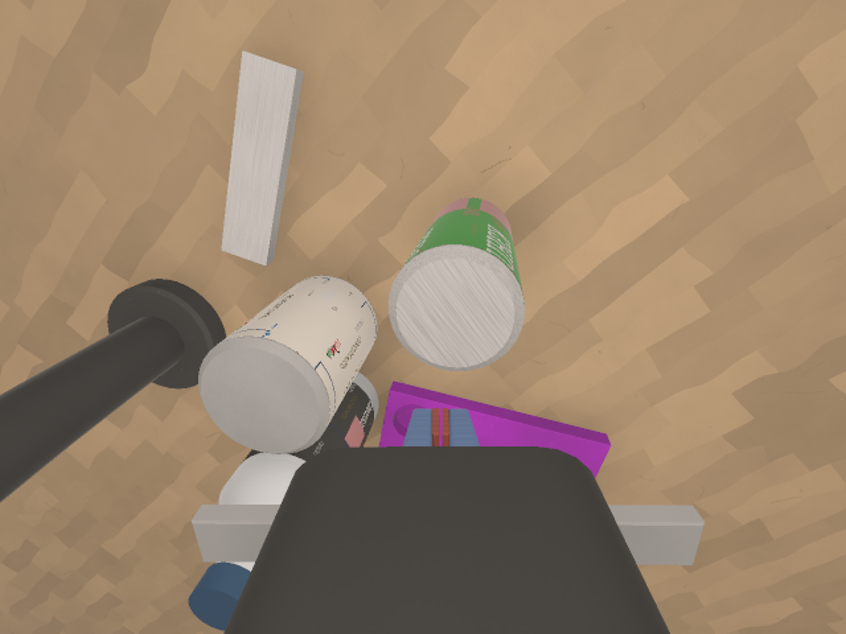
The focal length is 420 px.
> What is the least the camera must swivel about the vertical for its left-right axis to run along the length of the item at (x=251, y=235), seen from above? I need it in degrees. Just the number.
73
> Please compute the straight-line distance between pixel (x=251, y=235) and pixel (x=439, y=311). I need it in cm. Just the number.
19.0
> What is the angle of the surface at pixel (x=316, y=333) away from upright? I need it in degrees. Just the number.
0
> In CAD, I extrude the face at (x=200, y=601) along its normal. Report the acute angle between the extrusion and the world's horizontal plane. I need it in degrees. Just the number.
90
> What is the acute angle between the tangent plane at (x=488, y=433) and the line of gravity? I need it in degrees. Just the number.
90
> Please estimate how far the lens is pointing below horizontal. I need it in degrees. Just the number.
65
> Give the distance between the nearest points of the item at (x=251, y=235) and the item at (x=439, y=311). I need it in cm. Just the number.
10.4
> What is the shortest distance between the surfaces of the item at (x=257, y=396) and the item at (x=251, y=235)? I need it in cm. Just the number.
2.3
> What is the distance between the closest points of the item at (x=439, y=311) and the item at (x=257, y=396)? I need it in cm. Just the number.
5.9
